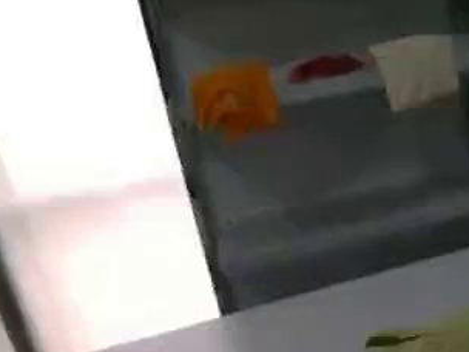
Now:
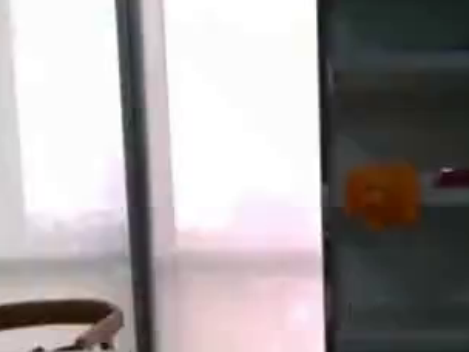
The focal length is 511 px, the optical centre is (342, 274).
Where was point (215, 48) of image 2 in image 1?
out of view
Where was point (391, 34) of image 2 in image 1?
out of view
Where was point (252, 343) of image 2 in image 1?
[133, 282]
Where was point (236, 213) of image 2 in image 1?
[76, 144]
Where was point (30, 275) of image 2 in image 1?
out of view
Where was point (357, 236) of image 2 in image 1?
[219, 148]
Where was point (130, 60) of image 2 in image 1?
out of view
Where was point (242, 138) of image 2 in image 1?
[57, 52]
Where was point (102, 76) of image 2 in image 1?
out of view
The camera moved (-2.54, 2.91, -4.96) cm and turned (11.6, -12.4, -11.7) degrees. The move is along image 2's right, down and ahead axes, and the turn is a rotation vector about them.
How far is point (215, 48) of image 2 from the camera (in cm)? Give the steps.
In image 1: out of view, so can't triangulate
Estimated depth ≈ 178.4 cm
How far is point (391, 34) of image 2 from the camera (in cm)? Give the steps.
In image 1: out of view, so can't triangulate
Estimated depth ≈ 162.8 cm
